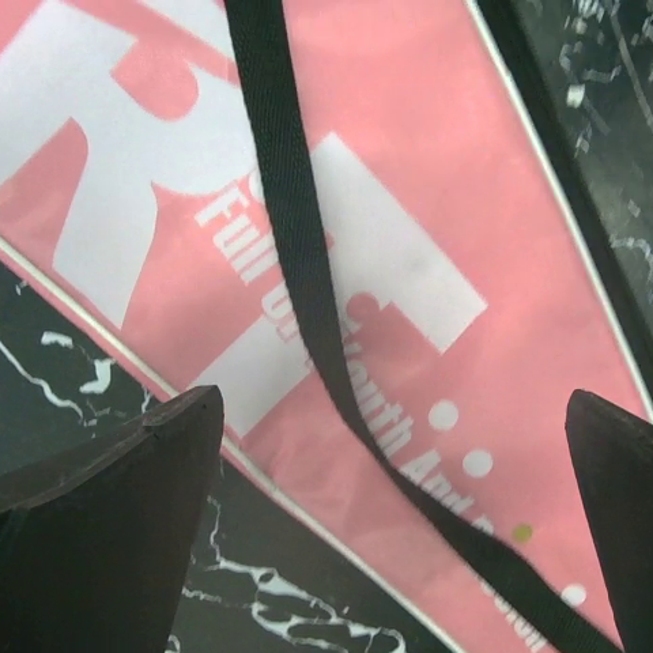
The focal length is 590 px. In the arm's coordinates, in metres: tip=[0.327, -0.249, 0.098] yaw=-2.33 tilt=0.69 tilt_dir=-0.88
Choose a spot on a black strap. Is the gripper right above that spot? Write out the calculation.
Black strap: pixel (257, 27)
Spot straight below the gripper: (378, 347)
Error right in the picture: about -0.038 m
Error up in the picture: about 0.106 m
Picture right, in the arm's axes = (cos(yaw), sin(yaw)) = (cos(-2.33), sin(-2.33)) = (-0.688, -0.725)
Picture up, in the arm's axes = (-sin(yaw), cos(yaw)) = (0.725, -0.688)
Move = error right * picture right + error up * picture up = -0.038 * (-0.688, -0.725) + 0.106 * (0.725, -0.688) = (0.103, -0.045) m
Goal = tip + move = (0.327, -0.249) + (0.103, -0.045) = (0.430, -0.294) m
Length of the move = sqrt(0.103^2 + (-0.045)^2) = 0.112 m
Lined up (within 0.02 m)? 0.112 >= 0.02, so no
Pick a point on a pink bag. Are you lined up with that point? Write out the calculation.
Pink bag: pixel (49, 109)
Spot straight below the gripper: (378, 347)
Error right in the picture: about -0.107 m
Error up in the picture: about 0.081 m
Picture right, in the arm's axes = (cos(yaw), sin(yaw)) = (cos(-2.33), sin(-2.33)) = (-0.688, -0.725)
Picture up, in the arm's axes = (-sin(yaw), cos(yaw)) = (0.725, -0.688)
Move = error right * picture right + error up * picture up = -0.107 * (-0.688, -0.725) + 0.081 * (0.725, -0.688) = (0.132, 0.022) m
Goal = tip + move = (0.327, -0.249) + (0.132, 0.022) = (0.459, -0.227) m
Length of the move = sqrt(0.132^2 + 0.022^2) = 0.134 m
Lined up (within 0.02 m)? 0.134 >= 0.02, so no
